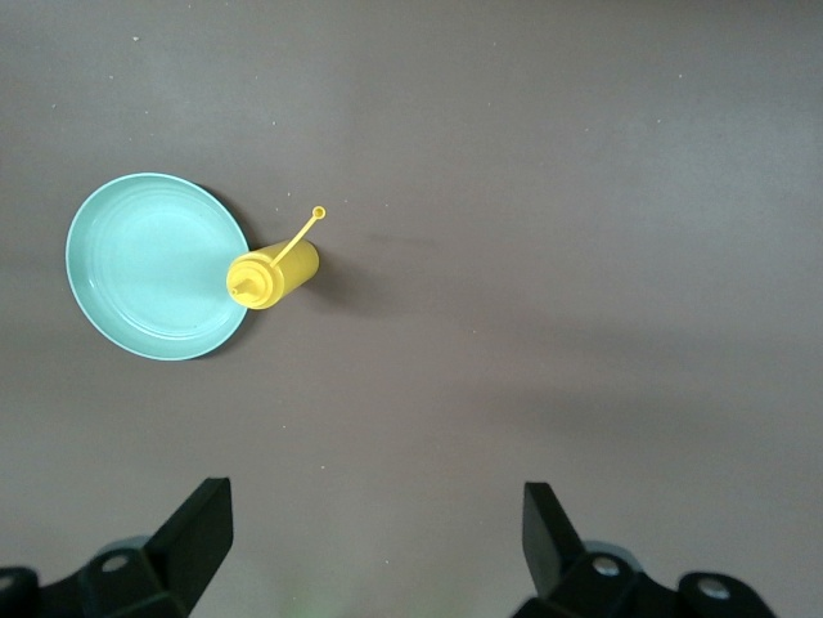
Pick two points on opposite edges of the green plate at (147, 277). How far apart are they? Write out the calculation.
Physical span ≈ 19.6 cm
Edge pixels: (156, 174), (156, 358)
Span in the image = 358 - 174 = 184 px
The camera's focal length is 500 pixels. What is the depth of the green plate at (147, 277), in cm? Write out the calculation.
Distance = focal length * physical span / span in the image = 500 * 19.6 / 184 = 53.3 cm
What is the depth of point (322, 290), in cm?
54.4
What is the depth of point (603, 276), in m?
0.53
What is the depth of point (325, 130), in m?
0.51
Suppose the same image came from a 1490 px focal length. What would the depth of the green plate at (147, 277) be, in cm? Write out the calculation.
Distance = focal length * physical span / span in the image = 1490 * 19.6 / 184 = 158.7 cm
